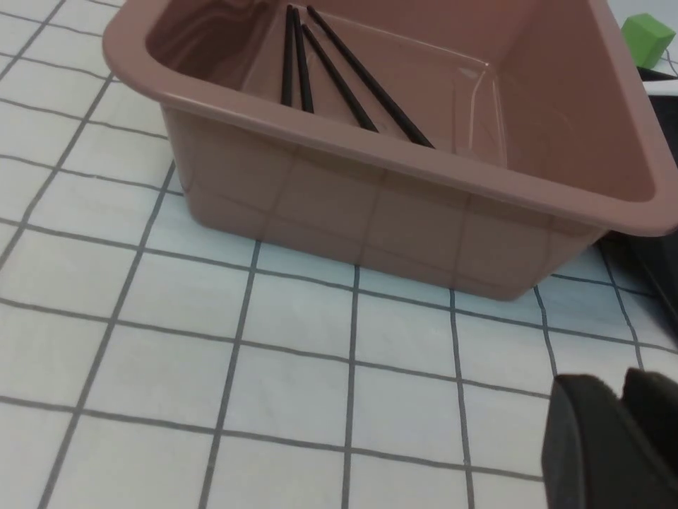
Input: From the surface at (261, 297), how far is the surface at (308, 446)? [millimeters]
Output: roughly 71 mm
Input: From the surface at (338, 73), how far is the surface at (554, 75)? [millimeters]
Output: roughly 134 mm
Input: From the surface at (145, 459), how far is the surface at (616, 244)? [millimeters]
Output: roughly 280 mm
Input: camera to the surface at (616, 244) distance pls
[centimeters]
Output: roughly 36.6 cm
